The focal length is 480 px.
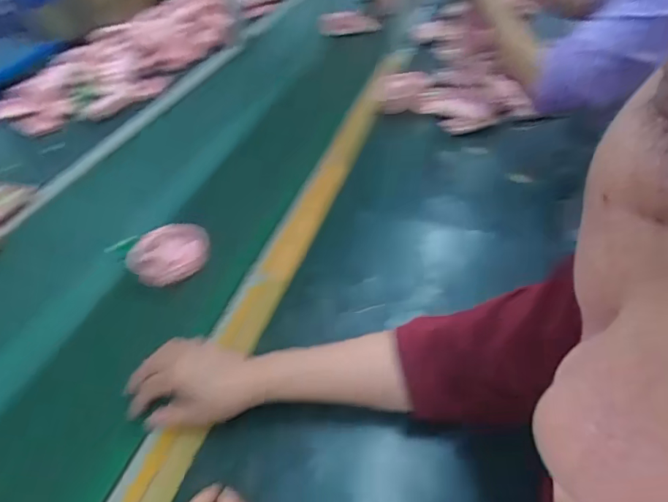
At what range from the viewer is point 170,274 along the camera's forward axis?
0.633 metres

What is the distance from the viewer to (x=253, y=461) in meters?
0.461

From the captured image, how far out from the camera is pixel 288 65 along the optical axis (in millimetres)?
1220

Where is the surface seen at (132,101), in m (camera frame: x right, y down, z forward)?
(-0.456, -0.338, 1.092)

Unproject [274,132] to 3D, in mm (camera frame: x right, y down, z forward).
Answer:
(-129, -256, 1049)

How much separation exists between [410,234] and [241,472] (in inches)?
15.13

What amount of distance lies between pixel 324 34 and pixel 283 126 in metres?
0.372

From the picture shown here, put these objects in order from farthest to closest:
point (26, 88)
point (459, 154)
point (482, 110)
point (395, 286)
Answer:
point (26, 88) > point (482, 110) > point (459, 154) > point (395, 286)

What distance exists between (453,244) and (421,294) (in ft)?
0.356

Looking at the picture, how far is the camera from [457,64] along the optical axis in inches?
42.76

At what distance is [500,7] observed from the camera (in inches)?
44.22

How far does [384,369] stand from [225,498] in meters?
0.190

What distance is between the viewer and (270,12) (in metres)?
1.523

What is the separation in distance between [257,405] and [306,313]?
0.436 ft

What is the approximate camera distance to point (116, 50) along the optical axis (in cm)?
120.6

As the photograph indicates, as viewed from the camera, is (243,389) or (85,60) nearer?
(243,389)

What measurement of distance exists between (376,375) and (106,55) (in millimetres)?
1119

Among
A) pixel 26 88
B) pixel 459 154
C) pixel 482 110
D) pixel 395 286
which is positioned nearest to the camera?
pixel 395 286

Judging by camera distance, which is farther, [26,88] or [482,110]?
[26,88]

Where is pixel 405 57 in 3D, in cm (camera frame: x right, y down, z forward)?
(16.4, -44.4, 110.9)

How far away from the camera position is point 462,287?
24.10 inches

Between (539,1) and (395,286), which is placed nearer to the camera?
(395,286)

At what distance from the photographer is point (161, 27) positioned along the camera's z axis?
1303 millimetres
